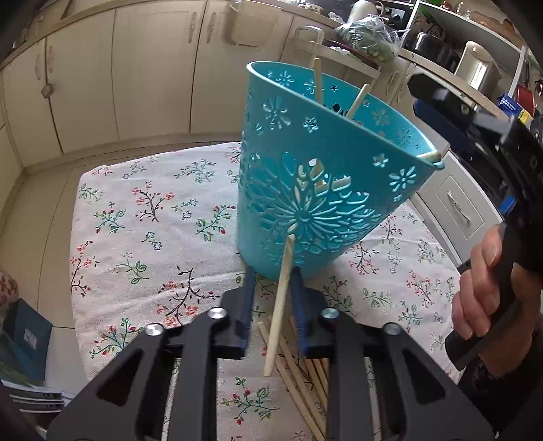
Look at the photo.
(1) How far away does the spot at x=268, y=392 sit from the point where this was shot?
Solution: 125mm
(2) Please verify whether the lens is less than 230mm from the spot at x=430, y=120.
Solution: yes
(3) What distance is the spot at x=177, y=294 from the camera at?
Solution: 159mm
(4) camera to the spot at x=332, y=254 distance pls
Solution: 141mm
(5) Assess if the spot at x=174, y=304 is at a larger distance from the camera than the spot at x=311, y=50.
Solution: no
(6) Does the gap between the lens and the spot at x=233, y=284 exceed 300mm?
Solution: no
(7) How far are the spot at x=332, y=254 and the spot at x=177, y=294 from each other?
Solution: 130mm
